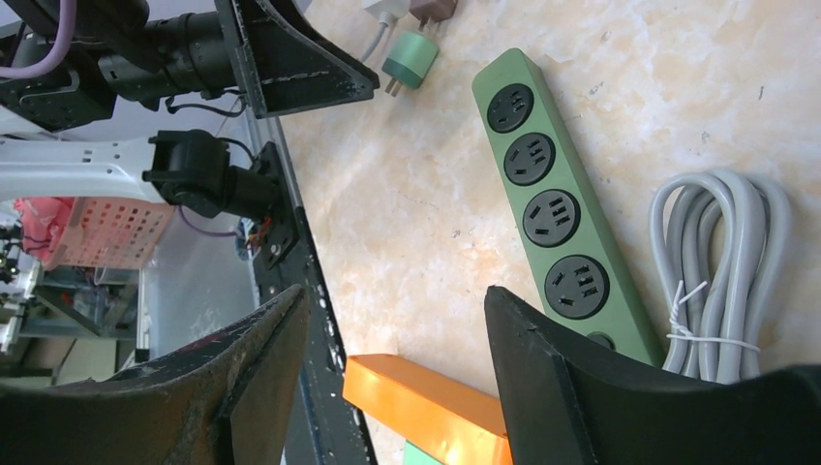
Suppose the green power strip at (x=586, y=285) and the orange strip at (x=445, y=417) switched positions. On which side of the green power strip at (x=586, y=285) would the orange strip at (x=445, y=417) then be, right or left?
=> right
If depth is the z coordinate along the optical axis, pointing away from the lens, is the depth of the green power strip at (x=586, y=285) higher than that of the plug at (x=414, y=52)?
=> no
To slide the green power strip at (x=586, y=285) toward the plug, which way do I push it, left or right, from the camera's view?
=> left
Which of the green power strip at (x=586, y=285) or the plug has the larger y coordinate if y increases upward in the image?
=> the plug
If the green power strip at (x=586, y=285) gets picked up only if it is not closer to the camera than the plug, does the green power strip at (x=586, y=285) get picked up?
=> no
